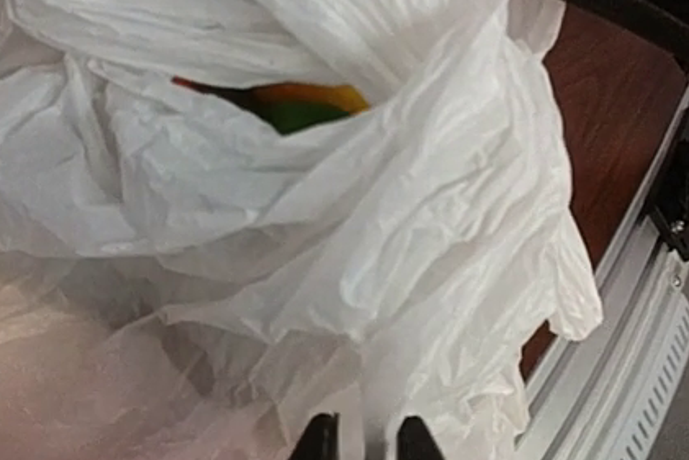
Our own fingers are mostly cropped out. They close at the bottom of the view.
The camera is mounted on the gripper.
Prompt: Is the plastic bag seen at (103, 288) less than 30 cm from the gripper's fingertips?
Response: Yep

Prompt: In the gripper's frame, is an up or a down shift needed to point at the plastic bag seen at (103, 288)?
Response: Down

